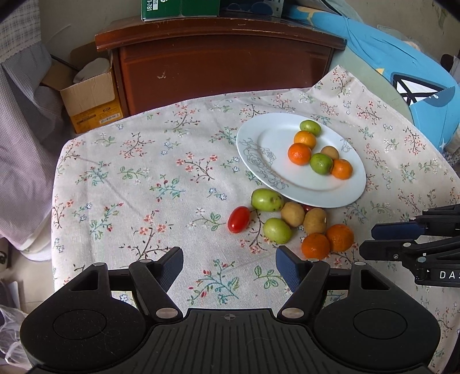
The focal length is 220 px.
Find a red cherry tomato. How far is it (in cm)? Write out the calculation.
Location: (238, 220)
Endpoints: (232, 232), (245, 206)
Span in the image = √((245 - 232)² + (232 - 206)²) = 29 px
Physical span ≈ 3.2 cm
Depth = focal length · physical span / span in the image = 220 · 3.2 / 29 = 24.3 cm
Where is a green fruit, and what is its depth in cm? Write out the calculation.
Location: (264, 199)
Endpoints: (251, 197), (284, 202)
Span in the image = √((284 - 251)² + (202 - 197)²) = 33 px
Physical span ≈ 3.7 cm
Depth = focal length · physical span / span in the image = 220 · 3.7 / 33 = 24.7 cm
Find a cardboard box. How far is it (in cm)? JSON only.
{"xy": [91, 101], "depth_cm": 36.5}
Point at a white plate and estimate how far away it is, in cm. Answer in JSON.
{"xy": [264, 139], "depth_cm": 31.6}
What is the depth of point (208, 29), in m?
0.249
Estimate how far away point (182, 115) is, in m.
0.340
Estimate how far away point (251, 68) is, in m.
0.353
